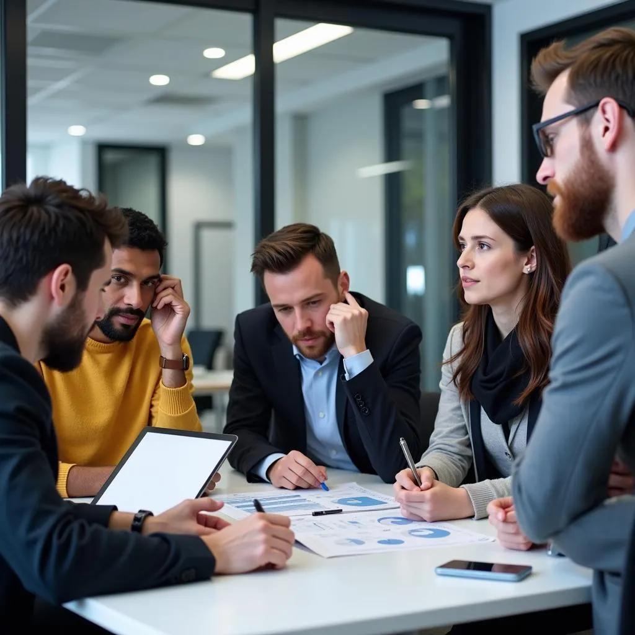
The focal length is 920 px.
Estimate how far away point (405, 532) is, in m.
1.802
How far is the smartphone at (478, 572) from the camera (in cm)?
151.5
